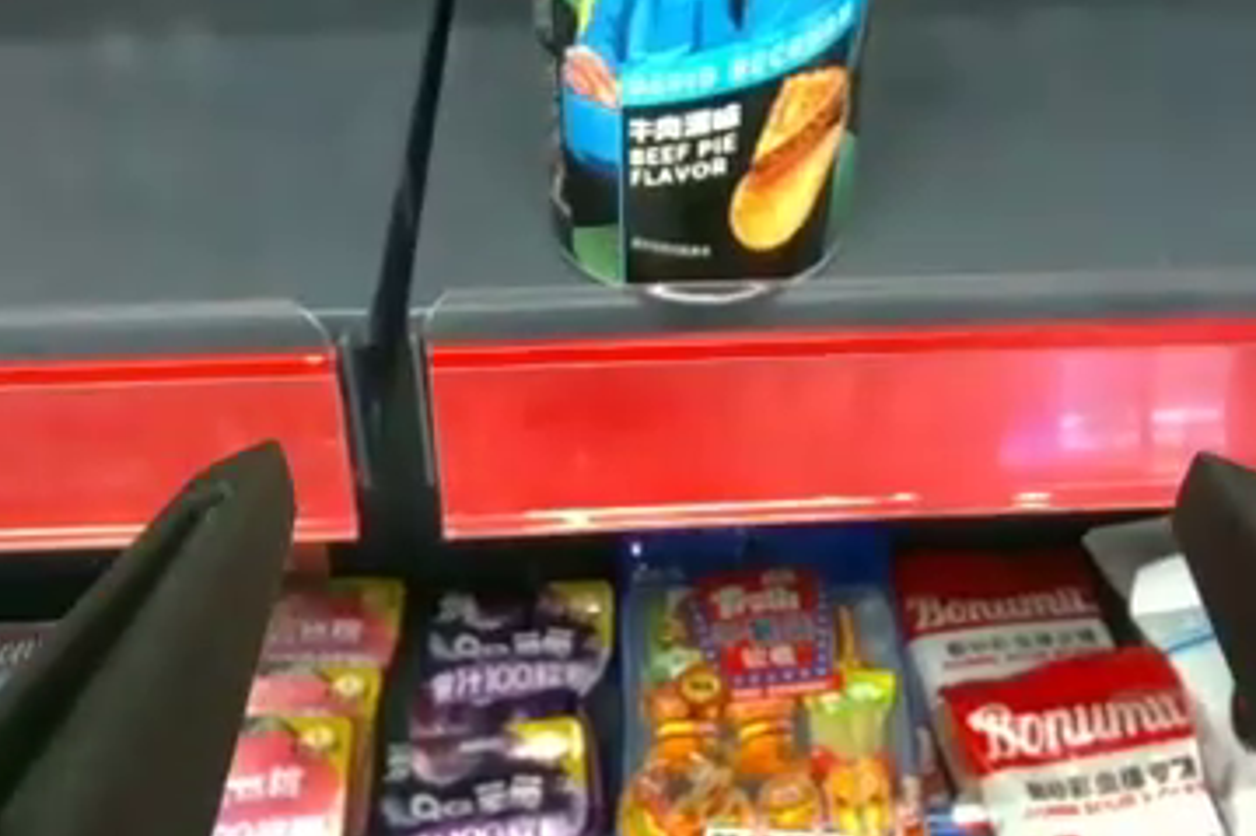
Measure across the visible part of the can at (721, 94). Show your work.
Actual size ≈ 5.7 cm
Edge pixels: (551, 94), (855, 94)
Apparent size = 855 - 551 = 304 px
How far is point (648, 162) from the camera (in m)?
0.214
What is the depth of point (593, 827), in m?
0.587
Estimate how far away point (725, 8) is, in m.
0.191
